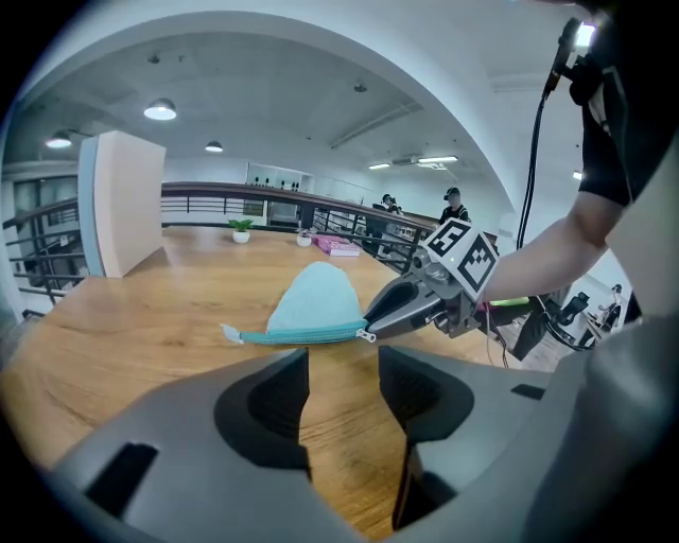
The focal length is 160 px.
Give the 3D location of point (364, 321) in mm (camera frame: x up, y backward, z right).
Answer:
(-71, -213, 31)

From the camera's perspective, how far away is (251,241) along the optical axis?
23.67 inches

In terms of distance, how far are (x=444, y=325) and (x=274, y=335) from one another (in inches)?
9.37

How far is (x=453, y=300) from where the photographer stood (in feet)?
0.54

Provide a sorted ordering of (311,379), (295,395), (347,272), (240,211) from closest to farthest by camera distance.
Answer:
(295,395) → (311,379) → (347,272) → (240,211)

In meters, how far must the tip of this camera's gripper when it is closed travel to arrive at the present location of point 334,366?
0.12

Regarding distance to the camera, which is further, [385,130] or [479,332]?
[385,130]

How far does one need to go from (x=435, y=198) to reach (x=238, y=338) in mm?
5892

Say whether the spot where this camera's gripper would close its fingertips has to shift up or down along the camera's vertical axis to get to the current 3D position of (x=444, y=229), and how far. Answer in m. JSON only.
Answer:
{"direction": "up", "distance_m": 0.110}

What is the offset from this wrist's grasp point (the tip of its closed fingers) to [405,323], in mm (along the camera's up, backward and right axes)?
(-13, -75, 72)

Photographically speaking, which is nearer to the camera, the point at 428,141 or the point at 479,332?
the point at 479,332

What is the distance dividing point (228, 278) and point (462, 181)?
5838 millimetres

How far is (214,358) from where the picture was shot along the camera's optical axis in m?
0.16

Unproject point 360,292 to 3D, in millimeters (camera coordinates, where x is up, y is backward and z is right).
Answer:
(-59, -422, 50)

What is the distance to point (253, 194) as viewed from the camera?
2.538 feet

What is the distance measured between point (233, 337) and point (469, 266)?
31.6 centimetres

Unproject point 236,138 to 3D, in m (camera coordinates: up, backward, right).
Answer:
(3.941, -3.471, -3.142)

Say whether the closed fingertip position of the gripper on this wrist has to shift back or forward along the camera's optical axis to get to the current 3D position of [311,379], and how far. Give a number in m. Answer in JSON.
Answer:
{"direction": "forward", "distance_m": 0.066}

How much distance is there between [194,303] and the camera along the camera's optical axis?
22.7 cm

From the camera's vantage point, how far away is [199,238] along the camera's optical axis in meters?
0.51

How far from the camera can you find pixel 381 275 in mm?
577

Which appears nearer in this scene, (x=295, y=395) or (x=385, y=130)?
(x=295, y=395)

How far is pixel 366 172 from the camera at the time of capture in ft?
18.80

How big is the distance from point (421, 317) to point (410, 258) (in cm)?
177.0

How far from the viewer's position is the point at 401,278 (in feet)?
0.81

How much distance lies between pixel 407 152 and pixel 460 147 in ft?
5.22

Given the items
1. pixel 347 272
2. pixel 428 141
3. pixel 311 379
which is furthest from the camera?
pixel 428 141
